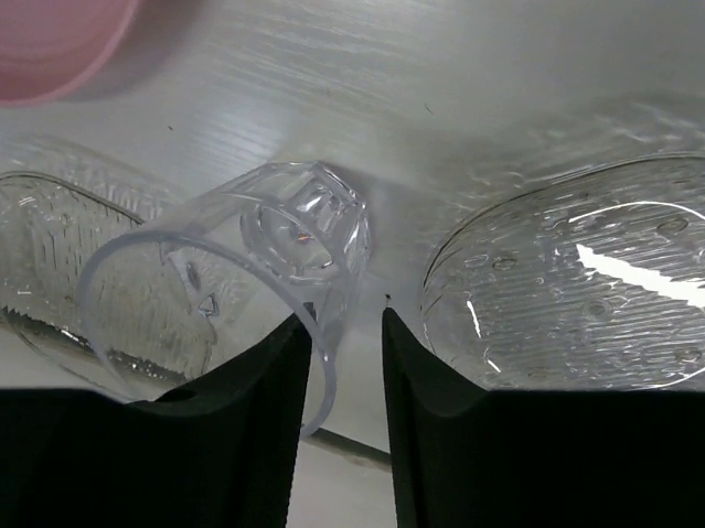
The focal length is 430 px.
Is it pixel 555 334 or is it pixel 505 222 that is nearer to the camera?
pixel 505 222

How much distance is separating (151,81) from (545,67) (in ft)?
0.514

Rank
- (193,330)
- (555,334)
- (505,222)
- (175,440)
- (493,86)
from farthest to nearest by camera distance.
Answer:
(193,330) > (555,334) > (505,222) > (493,86) > (175,440)

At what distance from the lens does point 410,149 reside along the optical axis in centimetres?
17.1

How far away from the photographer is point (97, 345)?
0.945 feet

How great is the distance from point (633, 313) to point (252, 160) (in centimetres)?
17.9

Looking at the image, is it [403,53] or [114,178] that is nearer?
[403,53]

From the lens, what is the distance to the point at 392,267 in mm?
201

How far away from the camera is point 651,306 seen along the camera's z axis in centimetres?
17.9

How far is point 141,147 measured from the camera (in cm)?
20.3

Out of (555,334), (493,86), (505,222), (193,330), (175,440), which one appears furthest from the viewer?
(193,330)

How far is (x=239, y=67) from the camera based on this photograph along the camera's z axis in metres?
0.172

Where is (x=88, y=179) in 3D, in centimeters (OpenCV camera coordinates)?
(-13.3, -4.3, 22.0)

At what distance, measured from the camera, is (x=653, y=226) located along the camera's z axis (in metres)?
0.162

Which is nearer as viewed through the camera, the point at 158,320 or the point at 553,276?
the point at 553,276

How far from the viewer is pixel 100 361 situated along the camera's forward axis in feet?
0.961

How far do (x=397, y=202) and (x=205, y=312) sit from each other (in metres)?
0.129

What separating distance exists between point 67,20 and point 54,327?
20.0cm

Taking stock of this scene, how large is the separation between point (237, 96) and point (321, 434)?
0.208m

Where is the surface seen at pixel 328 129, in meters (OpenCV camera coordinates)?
(-0.010, -0.055, 0.176)

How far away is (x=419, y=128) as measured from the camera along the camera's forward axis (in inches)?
6.54

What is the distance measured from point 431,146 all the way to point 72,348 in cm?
27.4

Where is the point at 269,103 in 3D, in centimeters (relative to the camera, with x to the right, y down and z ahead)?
(-3.4, -6.6, 17.6)
